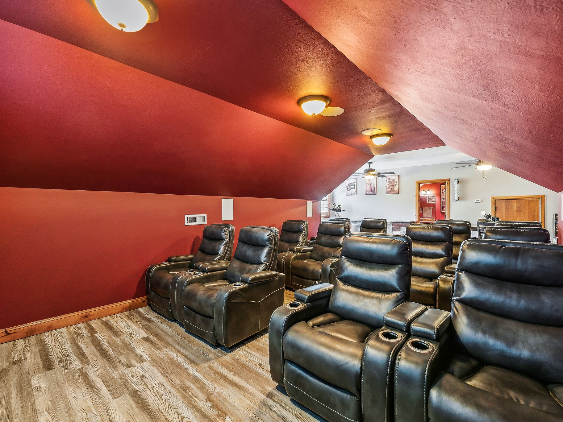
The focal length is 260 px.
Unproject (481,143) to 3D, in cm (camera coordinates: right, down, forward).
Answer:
(182, -62, 237)

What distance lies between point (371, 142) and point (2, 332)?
205 inches

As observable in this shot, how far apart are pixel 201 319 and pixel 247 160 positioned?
225cm

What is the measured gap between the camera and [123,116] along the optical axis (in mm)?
2439

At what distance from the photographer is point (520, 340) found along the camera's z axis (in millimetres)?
1364

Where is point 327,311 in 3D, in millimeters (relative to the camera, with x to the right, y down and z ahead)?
(381, 827, 2141)

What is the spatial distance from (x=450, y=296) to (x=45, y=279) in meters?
4.21

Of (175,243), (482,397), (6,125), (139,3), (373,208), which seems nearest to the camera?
(482,397)

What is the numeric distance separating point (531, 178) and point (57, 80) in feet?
16.5

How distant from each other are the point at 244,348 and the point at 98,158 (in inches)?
97.2

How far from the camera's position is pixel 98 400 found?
1.80 meters

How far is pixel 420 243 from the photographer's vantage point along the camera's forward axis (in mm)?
3252

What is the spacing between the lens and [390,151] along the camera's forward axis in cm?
501

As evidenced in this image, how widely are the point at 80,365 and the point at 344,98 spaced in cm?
343

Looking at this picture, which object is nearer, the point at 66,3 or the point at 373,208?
the point at 66,3

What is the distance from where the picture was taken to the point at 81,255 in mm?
3035

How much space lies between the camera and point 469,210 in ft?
26.1

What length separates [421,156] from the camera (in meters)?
7.14

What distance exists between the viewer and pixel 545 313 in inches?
53.4

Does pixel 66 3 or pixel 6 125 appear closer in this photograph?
pixel 66 3

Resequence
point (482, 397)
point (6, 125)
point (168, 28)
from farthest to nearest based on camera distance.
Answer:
point (6, 125)
point (168, 28)
point (482, 397)

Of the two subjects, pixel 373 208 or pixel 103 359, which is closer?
pixel 103 359

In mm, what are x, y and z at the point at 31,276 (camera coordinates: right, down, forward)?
(-2641, 698, 2729)
